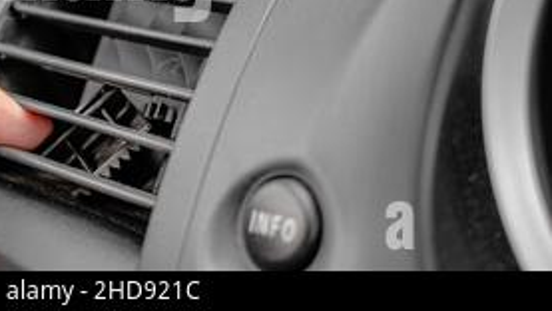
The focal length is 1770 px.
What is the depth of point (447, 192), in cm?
44.8
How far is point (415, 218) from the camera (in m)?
0.444
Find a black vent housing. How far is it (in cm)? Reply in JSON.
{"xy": [114, 56], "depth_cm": 56.0}
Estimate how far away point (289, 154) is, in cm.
46.3
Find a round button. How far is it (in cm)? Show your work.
Location: (281, 224)
Edges: (276, 178), (285, 270)
Size in pixels = √((285 - 276)² + (270 - 178)²) = 92 px
Physical size ≈ 2.4 cm
Depth = focal length · physical size / size in pixels = 1770 · 2.4 / 92 = 46.2 cm
